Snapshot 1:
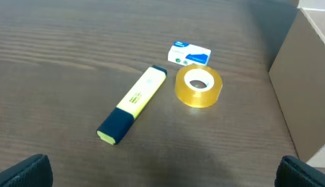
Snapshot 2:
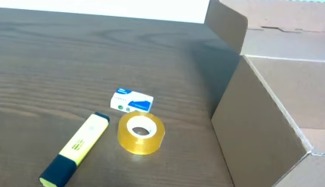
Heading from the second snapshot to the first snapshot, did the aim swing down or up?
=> Down
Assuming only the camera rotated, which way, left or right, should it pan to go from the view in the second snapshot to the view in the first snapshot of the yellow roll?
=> Left
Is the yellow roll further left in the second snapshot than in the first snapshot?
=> Yes
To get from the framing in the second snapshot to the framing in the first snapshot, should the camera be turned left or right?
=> Left
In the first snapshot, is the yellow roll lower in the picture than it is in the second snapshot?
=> No
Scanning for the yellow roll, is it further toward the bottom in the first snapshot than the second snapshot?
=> No
